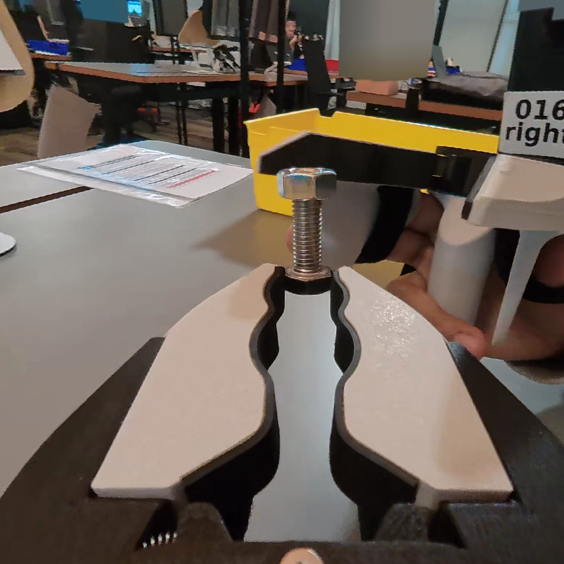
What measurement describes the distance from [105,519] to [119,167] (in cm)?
68.1

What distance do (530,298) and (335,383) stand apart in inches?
5.03

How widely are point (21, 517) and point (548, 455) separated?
0.085 m

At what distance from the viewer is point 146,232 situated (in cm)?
44.7

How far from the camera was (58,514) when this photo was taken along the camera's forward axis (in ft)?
0.201

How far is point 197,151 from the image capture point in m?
0.791

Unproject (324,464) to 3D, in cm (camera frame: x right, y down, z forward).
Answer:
(2.3, 9.5, 20.1)

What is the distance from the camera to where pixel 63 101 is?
2.468 meters

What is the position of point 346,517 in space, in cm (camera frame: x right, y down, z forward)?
(3.0, 10.9, 17.7)

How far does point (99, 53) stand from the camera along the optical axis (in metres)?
3.155

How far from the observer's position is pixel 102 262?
38.4cm

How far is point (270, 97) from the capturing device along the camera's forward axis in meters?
3.277

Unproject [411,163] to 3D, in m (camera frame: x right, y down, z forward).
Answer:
(0.055, -0.050, 0.168)

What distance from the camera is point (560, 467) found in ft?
0.204

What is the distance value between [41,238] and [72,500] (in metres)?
0.421

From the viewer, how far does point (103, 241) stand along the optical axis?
0.422 m
